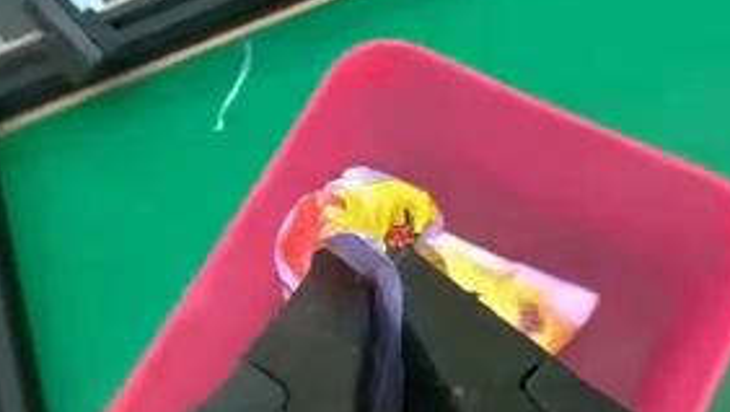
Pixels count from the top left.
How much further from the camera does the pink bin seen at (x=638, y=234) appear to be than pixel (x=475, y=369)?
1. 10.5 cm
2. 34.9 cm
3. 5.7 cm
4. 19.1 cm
4
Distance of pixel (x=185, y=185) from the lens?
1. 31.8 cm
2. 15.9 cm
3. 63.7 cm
1
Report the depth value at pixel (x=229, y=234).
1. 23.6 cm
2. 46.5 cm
1
